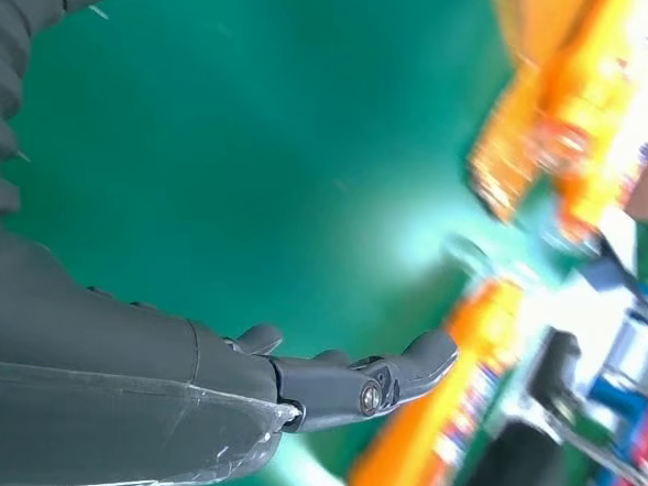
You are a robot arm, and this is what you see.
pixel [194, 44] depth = 23.6 cm
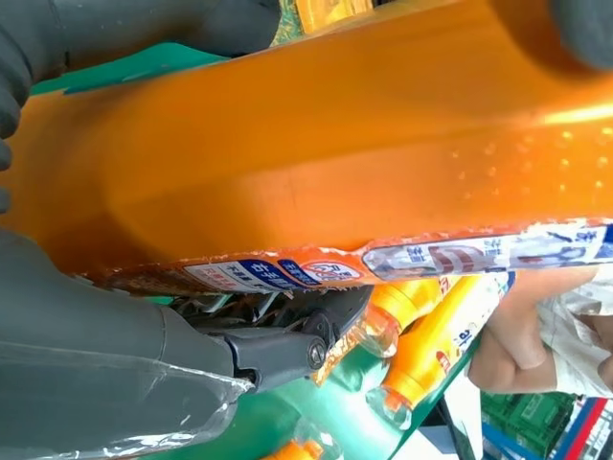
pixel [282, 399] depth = 45.6 cm
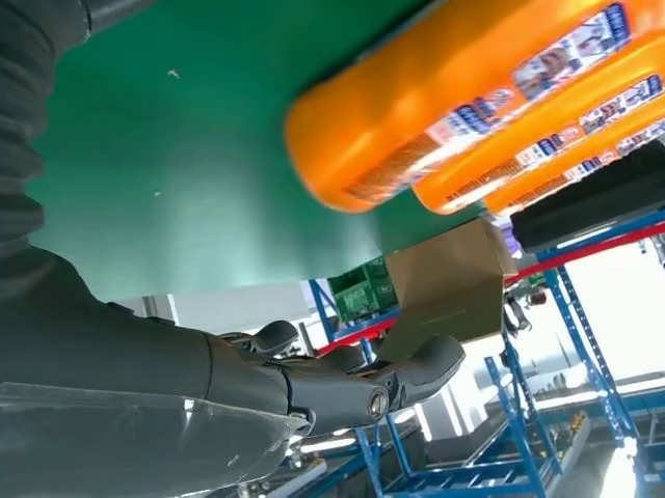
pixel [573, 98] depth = 29.1 cm
